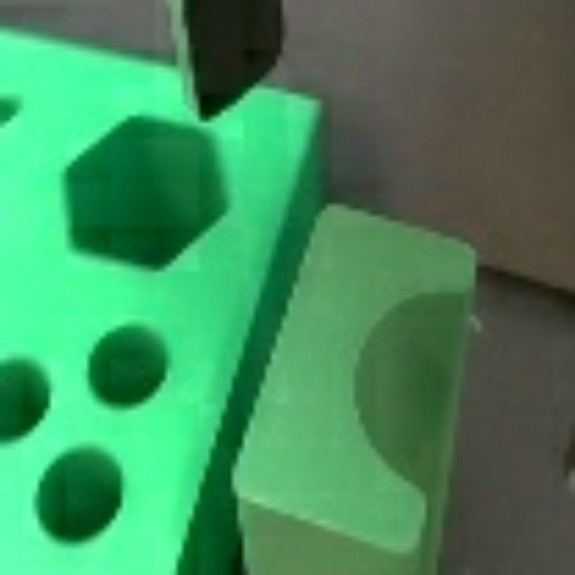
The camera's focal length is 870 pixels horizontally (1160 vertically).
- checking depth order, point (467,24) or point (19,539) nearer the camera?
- point (19,539)
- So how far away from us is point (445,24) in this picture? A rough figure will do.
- 302 mm
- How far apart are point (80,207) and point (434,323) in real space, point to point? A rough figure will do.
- 144 mm
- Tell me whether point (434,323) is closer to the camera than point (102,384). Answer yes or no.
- yes
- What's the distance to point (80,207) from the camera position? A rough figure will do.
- 286 mm
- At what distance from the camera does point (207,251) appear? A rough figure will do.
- 257 mm
